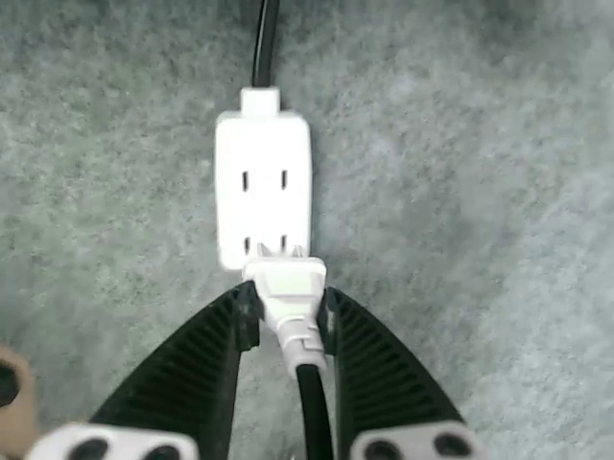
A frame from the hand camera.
Which one's nearer, the plug at pixel <286, 279> or the spot at <482, 124>? plug at pixel <286, 279>
Please tell me the depth of the spot at <175, 416> as seen from the camera. Use mm. Just the number. 82
Is the outlet socket at pixel <264, 182> less than 230 mm from the camera? Yes or no? Yes
Tell me whether the spot at <314, 23> is closer to the camera than the spot at <487, 402>. Yes or no? Yes
Please compute the straight-line distance between the spot at <563, 209> and the spot at <482, 124>. Use mm. Just the number. 54
which one closer to camera, the spot at <267, 189> or the spot at <563, 209>? spot at <267, 189>
What depth does the camera see the spot at <31, 230> at (mm)? Just the number. 154
How much distance lies between the spot at <487, 402> and the spot at <267, 189>, point to point (mm)? Just the number. 161
